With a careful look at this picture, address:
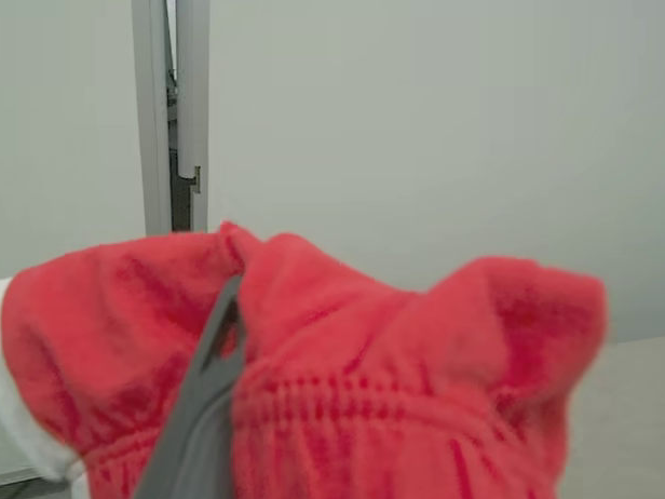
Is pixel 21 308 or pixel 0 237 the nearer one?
pixel 21 308

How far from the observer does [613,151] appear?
844 mm

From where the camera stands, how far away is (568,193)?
84.6 cm

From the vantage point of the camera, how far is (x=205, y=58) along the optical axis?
551 mm

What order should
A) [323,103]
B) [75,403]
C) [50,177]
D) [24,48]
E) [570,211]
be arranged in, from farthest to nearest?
[570,211] → [323,103] → [50,177] → [24,48] → [75,403]

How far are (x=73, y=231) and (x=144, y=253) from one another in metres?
0.526

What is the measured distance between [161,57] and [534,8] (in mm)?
456

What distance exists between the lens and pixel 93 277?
4.14 inches

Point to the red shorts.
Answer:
(360, 399)

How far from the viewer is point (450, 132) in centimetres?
71.1

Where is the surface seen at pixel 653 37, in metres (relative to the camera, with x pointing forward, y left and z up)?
(0.773, -0.439, 0.292)

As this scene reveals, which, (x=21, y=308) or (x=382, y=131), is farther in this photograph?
(x=382, y=131)

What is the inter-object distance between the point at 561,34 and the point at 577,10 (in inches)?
1.28

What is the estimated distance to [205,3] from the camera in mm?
529

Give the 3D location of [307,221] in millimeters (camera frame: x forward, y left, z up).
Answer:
(685, 34, 36)

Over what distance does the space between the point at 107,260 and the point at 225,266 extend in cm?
2.6

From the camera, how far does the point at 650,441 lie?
0.459 meters

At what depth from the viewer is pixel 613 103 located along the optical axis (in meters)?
0.799
